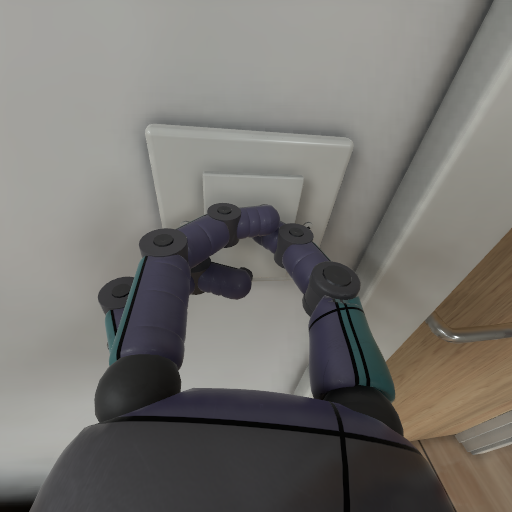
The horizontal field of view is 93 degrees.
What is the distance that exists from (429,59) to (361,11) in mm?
34

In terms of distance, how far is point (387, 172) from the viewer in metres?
0.124

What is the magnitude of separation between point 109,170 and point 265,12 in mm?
83

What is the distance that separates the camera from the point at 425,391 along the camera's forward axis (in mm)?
582

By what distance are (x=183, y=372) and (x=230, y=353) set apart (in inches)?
2.14

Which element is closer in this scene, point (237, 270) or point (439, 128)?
point (237, 270)

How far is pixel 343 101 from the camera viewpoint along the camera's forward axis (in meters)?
0.100

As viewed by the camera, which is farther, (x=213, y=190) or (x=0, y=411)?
(x=0, y=411)

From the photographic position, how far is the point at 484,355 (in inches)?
18.63

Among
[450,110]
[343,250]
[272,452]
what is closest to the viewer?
[272,452]

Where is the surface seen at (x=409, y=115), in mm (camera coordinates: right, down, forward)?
(68, -62, 107)

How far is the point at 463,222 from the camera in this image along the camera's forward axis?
0.405 ft

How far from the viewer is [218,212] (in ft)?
0.244

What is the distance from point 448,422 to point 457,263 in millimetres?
1114

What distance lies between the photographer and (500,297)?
0.332m

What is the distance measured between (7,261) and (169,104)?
12.1cm

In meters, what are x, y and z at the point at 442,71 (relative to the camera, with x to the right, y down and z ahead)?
(0.075, -0.074, 0.097)

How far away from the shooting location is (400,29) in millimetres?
87

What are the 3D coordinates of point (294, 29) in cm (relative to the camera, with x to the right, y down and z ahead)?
(1.3, -7.8, 8.3)

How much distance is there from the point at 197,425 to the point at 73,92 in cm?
11.3

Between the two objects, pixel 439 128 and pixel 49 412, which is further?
pixel 49 412

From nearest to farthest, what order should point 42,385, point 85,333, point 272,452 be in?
point 272,452
point 85,333
point 42,385

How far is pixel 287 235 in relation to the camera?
8.1 centimetres
